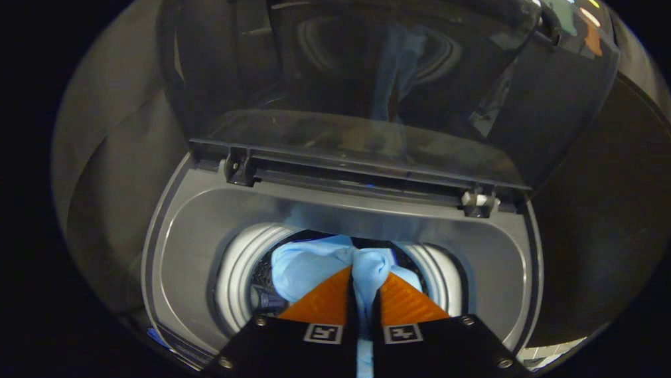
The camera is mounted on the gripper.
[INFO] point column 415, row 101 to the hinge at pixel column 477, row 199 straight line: 11.7 cm
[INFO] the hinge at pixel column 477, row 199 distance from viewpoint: 16.2 cm
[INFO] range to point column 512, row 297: 12.3 cm
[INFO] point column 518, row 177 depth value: 14.6 cm
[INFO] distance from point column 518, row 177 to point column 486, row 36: 14.8 cm
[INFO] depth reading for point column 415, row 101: 11.5 cm
